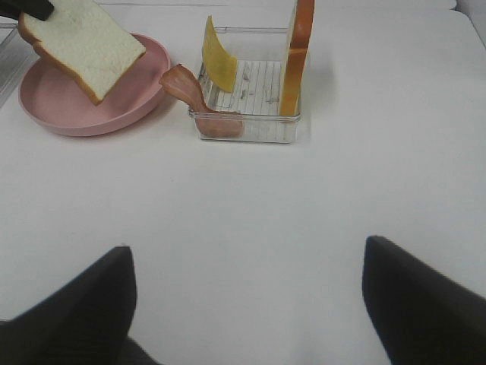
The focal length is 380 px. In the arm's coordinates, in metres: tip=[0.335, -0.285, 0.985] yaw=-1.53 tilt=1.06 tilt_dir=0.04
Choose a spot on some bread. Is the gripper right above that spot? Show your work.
Bread: pixel (302, 15)
Where the gripper would land: below the picture
Offset right in the picture ≈ 0.067 m
Offset up in the picture ≈ 0.326 m
Picture right, in the arm's axes = (cos(yaw), sin(yaw)) = (cos(-1.53), sin(-1.53)) = (0.041, -0.999)
Picture up, in the arm's axes = (-sin(yaw), cos(yaw)) = (0.999, 0.041)
Move = offset right × picture right + offset up × picture up = 0.067 × (0.041, -0.999) + 0.326 × (0.999, 0.041) = (0.328, -0.054) m
Goal = tip + move = (0.335, -0.285) + (0.328, -0.054) = (0.663, -0.339) m
Distance to move = √(0.328² + (-0.054)²) = 0.332 m
Lined up (within 0.02 m)? 0.332 ≥ 0.02, so no
